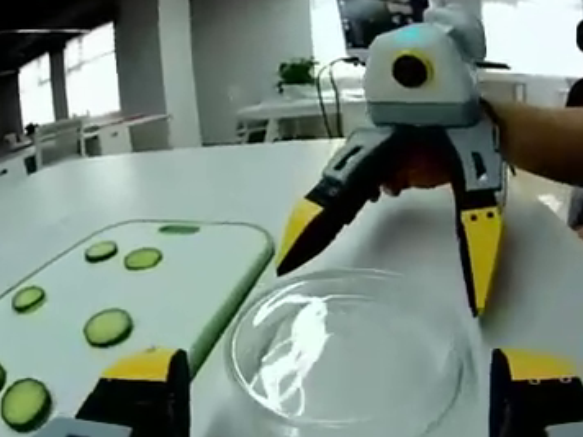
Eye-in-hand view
The monitor at (377, 9) is at a depth of 785 mm.
The camera sees the white table at (51, 221) at a depth of 396 mm.
Along the camera's viewing axis, the pale green-edged cutting board at (197, 264) is 252 mm out.
Between the point at (411, 144) and the point at (290, 43), the one closer to the camera is the point at (411, 144).
Of the point at (469, 46) and the point at (203, 105), the one sitting further away is the point at (203, 105).
The range from the camera to the point at (203, 40) is 4638 mm.
Relative to the point at (251, 177), the point at (555, 43) is further back by 2791 mm.
The Euclidean distance from the monitor at (377, 9) to the point at (251, 177) measures 644 mm.
